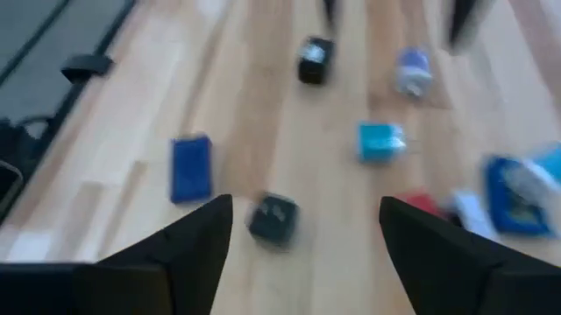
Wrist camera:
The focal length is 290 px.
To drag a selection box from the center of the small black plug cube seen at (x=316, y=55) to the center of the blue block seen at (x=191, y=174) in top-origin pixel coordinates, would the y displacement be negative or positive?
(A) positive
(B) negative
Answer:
A
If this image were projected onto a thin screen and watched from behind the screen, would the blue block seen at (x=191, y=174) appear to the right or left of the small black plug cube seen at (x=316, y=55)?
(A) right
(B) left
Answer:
A
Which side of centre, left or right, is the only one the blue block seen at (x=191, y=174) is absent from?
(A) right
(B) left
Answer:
A
